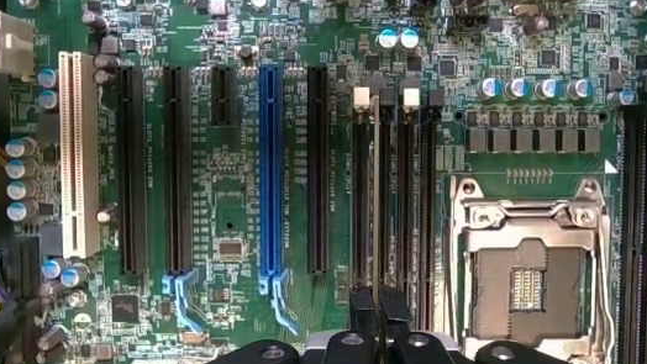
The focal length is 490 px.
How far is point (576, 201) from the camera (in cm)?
21.8
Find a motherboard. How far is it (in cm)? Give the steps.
Position in the image: (247, 144)
Endpoints: (13, 198), (638, 153)
Apparent span = √((638 - 13)² + (198 - 153)²) = 627 px
Real span ≈ 27.4 cm
Depth = focal length · real span / apparent span = 490 · 27.4 / 627 = 21.4 cm
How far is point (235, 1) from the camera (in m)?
0.21
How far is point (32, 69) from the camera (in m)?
0.21
